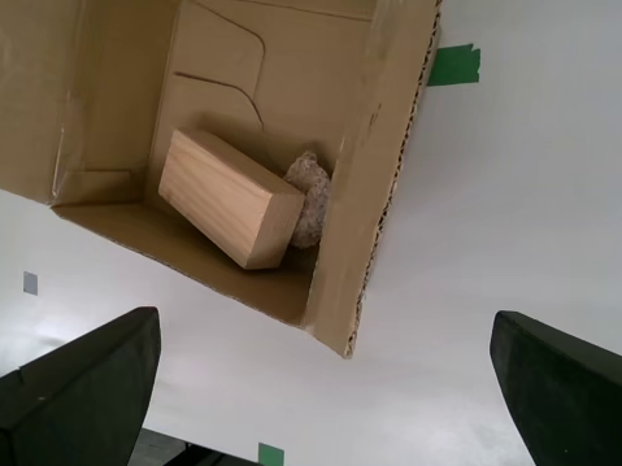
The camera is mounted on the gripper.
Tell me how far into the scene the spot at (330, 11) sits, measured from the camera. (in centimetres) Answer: 36.8
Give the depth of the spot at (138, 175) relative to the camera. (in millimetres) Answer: 455
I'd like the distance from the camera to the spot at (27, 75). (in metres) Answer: 0.340
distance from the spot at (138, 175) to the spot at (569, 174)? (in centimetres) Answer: 34.6
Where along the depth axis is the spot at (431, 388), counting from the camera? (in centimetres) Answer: 37.5
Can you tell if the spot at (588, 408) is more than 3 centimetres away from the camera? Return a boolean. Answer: True
